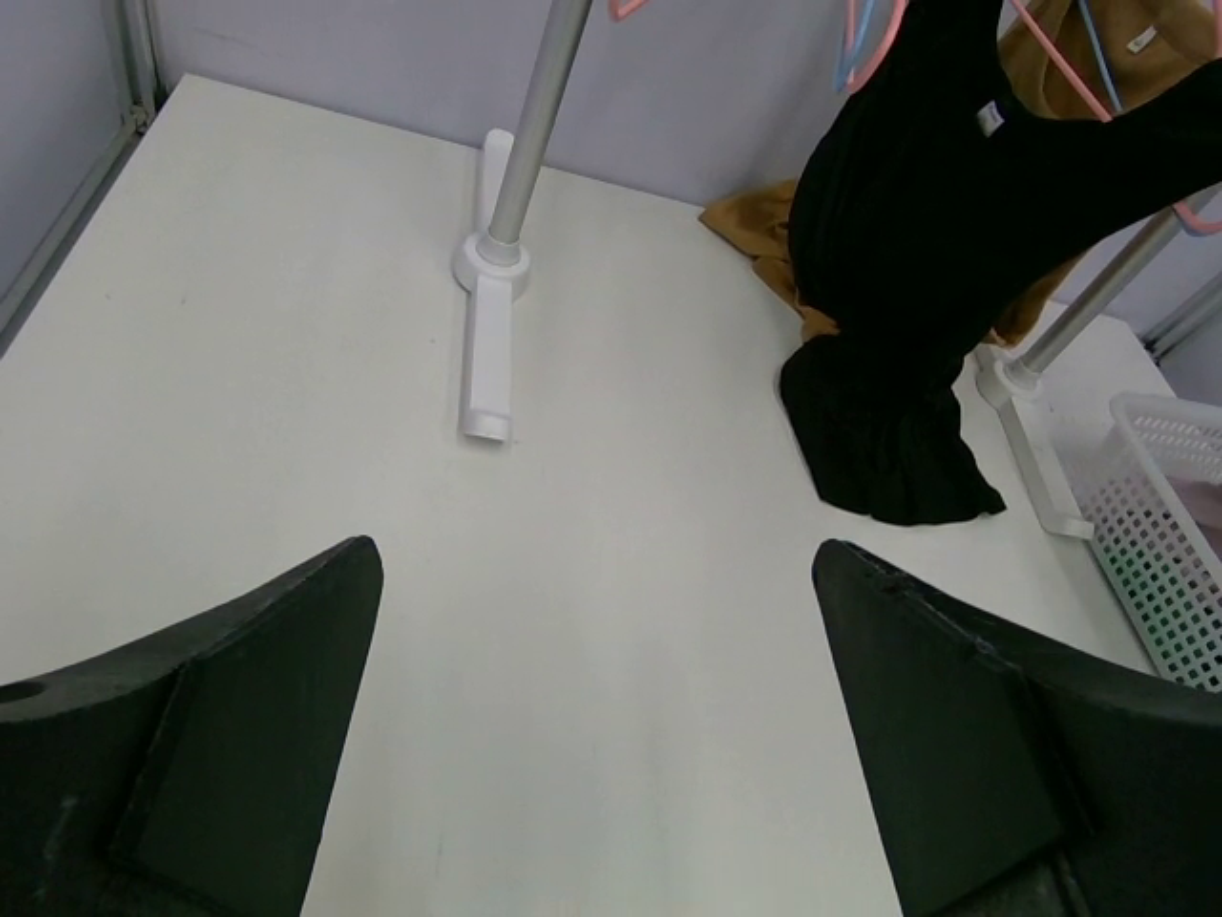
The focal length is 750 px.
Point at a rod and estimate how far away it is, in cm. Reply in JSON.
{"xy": [531, 142], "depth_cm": 51.8}
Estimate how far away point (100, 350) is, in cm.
47.0
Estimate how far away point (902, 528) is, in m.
0.596
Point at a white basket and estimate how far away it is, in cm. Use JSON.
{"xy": [1159, 564], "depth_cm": 56.6}
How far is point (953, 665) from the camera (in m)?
0.095
